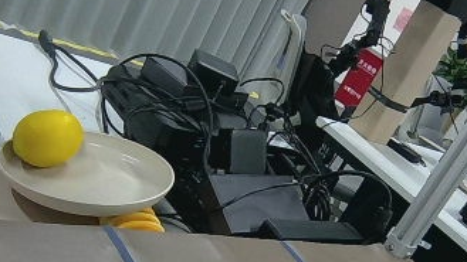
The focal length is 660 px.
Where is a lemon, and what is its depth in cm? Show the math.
Position in the image: (48, 136)
Endpoints: (12, 138), (83, 138)
Span in pixels = 83 - 12 = 71 px
True span: about 7.8 cm
Distance = focal length * true span / span in pixels = 660 * 7.8 / 71 = 72.5 cm
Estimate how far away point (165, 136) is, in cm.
83.7
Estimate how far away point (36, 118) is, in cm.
75.3
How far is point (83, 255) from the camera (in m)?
0.561
